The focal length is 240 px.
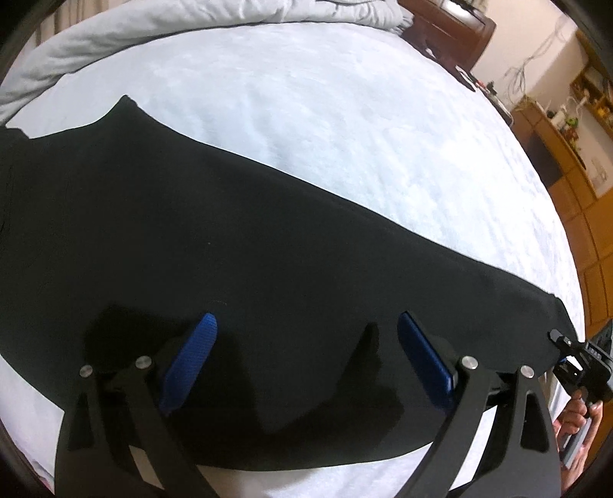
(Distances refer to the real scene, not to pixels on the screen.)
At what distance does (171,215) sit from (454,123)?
55.4 cm

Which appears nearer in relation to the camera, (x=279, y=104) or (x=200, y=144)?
(x=200, y=144)

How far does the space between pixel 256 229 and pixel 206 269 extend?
0.041 m

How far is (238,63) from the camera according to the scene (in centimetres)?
26.0

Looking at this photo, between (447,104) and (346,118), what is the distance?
422 mm

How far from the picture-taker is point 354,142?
238mm

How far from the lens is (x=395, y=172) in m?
0.235

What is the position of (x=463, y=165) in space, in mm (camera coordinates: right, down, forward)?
(256, -144, 308)

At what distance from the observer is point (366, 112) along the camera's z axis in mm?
284

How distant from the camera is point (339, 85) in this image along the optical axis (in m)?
0.304

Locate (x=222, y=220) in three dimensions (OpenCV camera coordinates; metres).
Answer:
(-0.057, -0.021, 0.148)

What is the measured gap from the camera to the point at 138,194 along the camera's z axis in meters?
0.143

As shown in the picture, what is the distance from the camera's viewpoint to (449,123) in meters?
0.380

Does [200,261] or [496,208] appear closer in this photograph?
[200,261]

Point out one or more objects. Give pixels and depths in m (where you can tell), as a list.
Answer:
- grey duvet (191, 19)
- dark wooden headboard (448, 27)
- black pants (238, 245): 0.143 m
- pale blue bed (345, 114): 0.262 m

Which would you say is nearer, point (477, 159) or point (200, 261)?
point (200, 261)

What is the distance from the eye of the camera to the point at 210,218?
147 mm

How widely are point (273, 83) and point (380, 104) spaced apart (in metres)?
0.175
